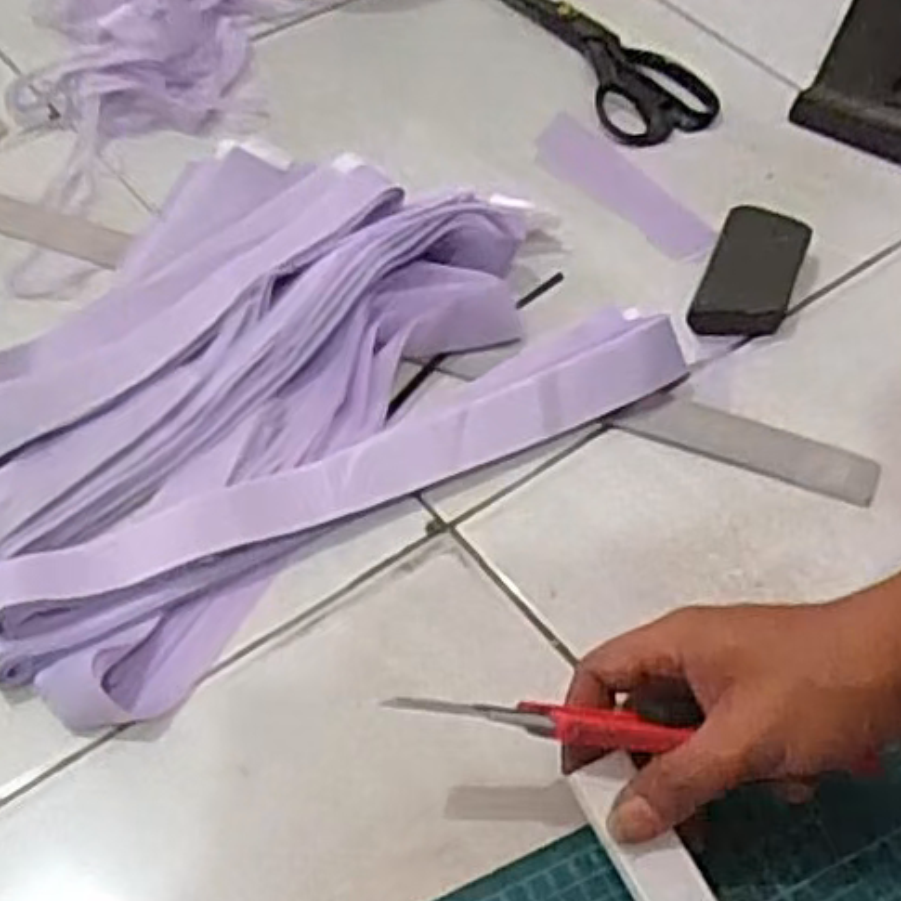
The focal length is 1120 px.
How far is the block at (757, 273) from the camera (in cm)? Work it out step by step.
Opposite edges: (769, 209), (723, 339)
Actual span ≈ 7.7 cm
Span in the image = √((769 − 723)² + (339 − 209)²) = 138 px
Depth = focal length × actual span ÷ span in the image = 1120 × 7.7 ÷ 138 = 62.5 cm
